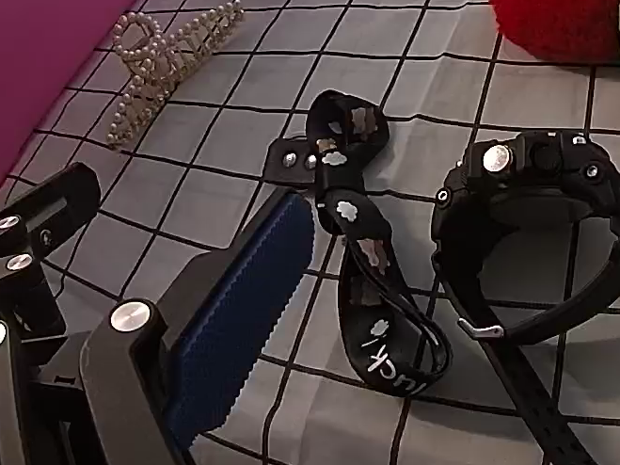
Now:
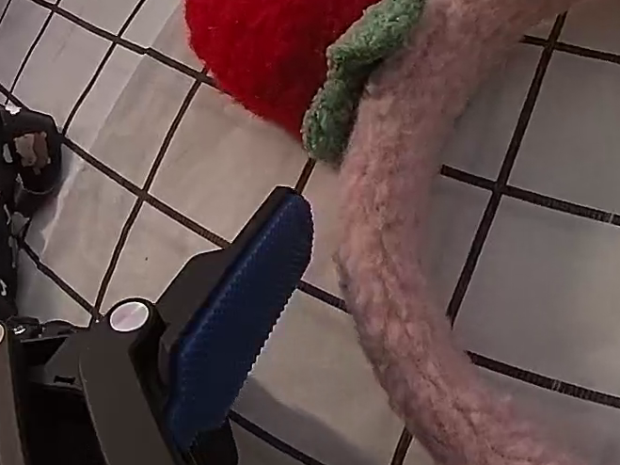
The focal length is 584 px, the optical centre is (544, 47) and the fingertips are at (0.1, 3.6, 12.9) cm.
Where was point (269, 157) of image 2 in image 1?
[565, 85]
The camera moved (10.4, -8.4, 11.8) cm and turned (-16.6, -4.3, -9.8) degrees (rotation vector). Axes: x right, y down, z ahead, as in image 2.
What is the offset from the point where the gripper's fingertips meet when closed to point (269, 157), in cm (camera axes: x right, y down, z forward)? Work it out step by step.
Same point in image 1: (565, 85)
Lens distortion: too large to triangulate
Depth ≈ 13.7 cm
Right of the camera ≈ -7.1 cm
Down from the camera ≈ 2.8 cm
From the fingertips = (right, down, depth) − fingertips = (-7.1, 2.8, 13.7) − (0.1, 3.6, 12.9) = (-7.2, -0.8, 0.8) cm
Would closing now pinch that exact spot? no
